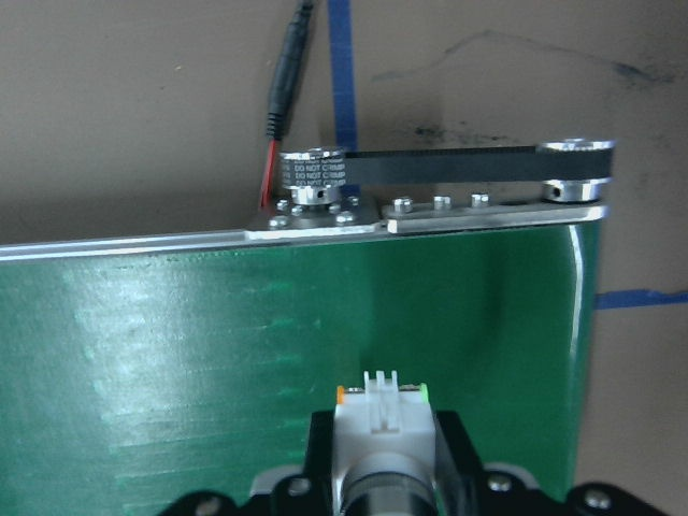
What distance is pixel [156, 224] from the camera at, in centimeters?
24.3 centimeters
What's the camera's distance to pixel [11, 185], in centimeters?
23.5 centimeters
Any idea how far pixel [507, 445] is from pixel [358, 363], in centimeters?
7.4 centimeters
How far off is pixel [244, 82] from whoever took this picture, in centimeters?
22.5 centimeters
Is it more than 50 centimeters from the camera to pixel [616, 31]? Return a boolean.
False
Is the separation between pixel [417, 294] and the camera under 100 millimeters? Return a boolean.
False
